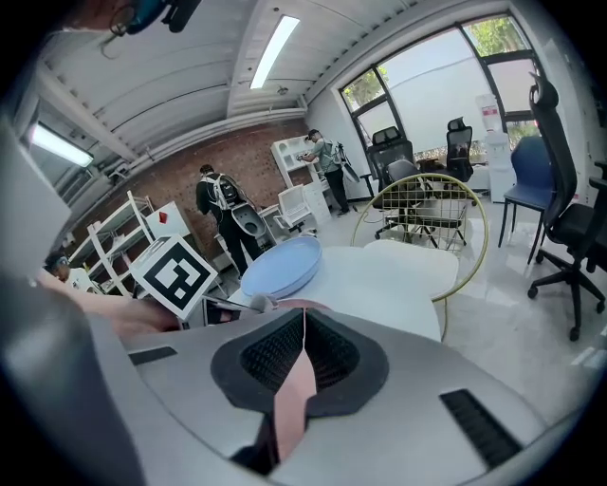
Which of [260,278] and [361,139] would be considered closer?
[260,278]

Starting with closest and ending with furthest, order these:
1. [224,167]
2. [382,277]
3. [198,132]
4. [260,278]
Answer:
1. [382,277]
2. [260,278]
3. [198,132]
4. [224,167]

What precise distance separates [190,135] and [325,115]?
8.901 feet

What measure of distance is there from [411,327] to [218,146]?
3363 mm

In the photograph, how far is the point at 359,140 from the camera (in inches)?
101.59

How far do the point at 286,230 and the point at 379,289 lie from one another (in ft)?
8.232

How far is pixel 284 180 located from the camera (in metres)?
3.024

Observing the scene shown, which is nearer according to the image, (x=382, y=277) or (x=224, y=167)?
(x=382, y=277)

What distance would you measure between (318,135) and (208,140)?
210.9 centimetres

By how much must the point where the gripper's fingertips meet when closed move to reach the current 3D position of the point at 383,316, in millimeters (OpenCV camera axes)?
(117, 57, 65)

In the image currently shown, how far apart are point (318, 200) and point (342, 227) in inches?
32.26

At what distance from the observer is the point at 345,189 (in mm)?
3350

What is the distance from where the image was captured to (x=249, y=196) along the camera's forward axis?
270.9 centimetres

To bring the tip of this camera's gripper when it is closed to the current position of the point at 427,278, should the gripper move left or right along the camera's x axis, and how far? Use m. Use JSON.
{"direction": "right", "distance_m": 0.397}

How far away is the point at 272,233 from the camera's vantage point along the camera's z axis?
102.88 inches

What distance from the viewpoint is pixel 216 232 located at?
247.7 centimetres

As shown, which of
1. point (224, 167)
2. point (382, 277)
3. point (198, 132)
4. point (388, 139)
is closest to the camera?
point (382, 277)

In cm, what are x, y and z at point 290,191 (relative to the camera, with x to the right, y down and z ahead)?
(-20.3, -67.5, 200.7)

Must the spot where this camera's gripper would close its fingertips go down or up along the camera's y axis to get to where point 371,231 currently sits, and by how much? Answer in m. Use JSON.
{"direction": "up", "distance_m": 0.145}

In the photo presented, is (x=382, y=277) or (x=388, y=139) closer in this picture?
(x=382, y=277)

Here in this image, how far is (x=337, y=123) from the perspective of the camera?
253.8cm

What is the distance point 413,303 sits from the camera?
0.163m

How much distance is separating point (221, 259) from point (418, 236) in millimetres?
3053

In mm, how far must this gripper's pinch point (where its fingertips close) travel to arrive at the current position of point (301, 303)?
139

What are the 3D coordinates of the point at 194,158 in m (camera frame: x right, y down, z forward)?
(-2.052, -1.495, 2.089)

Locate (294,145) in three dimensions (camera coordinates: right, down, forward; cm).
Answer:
(-22.2, -199.6, 278.9)

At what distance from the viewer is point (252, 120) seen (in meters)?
2.196
